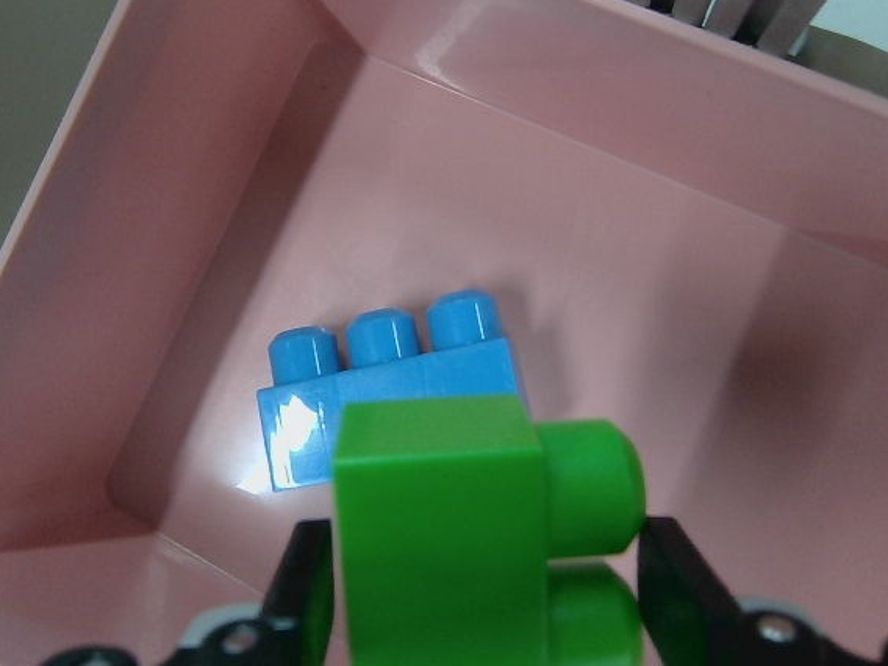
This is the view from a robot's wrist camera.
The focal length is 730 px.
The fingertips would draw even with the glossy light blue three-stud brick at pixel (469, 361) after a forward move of 0.095 m.
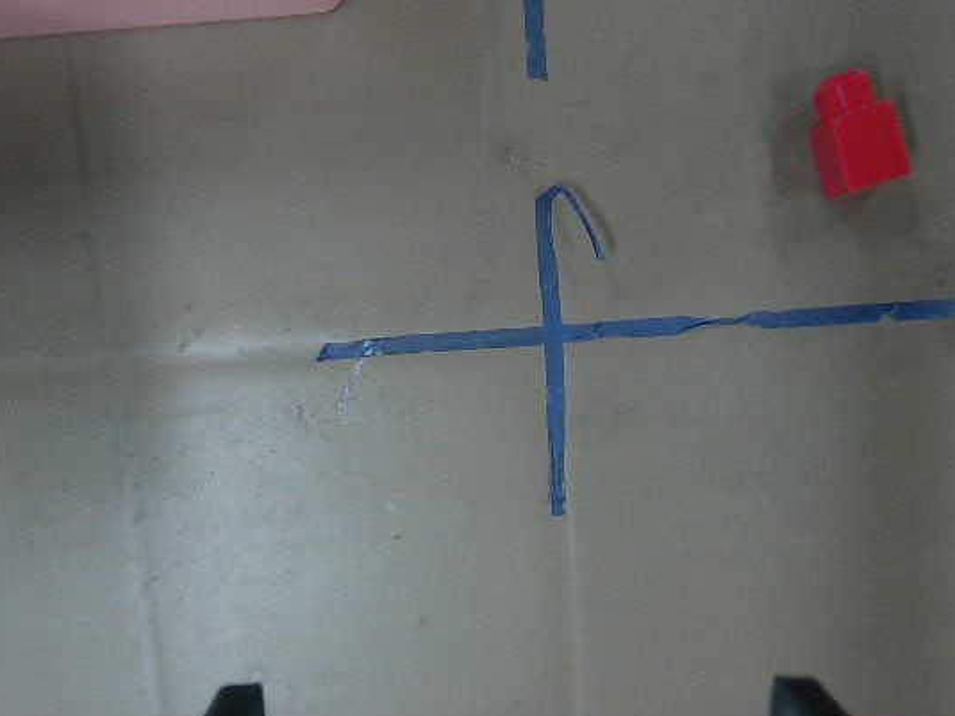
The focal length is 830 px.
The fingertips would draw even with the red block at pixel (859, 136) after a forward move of 0.260 m.
